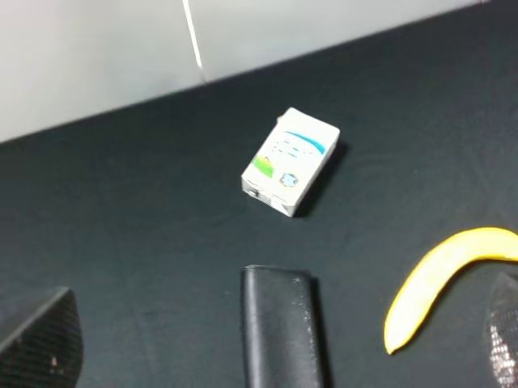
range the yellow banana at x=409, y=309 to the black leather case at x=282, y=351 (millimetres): 130
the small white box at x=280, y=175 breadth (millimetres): 67
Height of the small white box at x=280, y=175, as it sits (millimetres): 43
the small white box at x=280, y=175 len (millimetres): 110
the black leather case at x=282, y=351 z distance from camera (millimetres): 460
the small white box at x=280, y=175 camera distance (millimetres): 523
